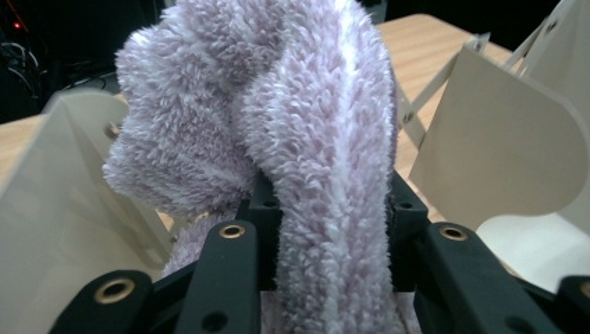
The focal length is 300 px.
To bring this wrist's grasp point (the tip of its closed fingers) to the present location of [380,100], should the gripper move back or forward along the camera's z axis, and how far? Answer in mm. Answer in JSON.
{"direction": "back", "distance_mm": 40}

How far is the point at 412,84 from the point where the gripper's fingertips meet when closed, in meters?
0.378

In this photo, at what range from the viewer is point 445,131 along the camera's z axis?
260 millimetres

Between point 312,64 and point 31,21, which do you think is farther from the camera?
point 31,21

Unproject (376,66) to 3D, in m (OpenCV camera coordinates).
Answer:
(0.020, -0.025, 0.073)

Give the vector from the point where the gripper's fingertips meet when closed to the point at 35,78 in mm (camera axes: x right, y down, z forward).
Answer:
(-1117, -387, 1163)

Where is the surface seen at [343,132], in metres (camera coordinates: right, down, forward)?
(0.011, -0.008, 0.069)

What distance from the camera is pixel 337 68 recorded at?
71mm

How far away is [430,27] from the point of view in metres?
0.567

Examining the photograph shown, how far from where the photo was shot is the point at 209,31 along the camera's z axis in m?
0.086

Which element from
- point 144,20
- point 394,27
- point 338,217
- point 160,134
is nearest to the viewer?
point 338,217

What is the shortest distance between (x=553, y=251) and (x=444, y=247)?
0.274 m

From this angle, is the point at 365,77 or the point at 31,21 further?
the point at 31,21

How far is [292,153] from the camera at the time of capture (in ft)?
0.235

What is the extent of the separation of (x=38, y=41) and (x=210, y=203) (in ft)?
6.083

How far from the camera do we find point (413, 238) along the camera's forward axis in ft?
0.241

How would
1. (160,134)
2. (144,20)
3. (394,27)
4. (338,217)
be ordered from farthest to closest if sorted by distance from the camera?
1. (144,20)
2. (394,27)
3. (160,134)
4. (338,217)

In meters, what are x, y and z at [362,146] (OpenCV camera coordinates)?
(0.015, -0.005, 0.069)

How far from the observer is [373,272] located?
65 mm

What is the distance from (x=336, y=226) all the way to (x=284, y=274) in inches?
0.78

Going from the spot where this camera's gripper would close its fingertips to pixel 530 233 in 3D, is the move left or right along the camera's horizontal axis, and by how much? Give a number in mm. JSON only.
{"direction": "right", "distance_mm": 199}

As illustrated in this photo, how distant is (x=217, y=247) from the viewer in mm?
65

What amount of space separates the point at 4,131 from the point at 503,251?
55.3 cm

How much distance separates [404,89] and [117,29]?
1465 mm

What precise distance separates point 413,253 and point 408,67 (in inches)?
17.76

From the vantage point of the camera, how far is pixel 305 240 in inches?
2.67
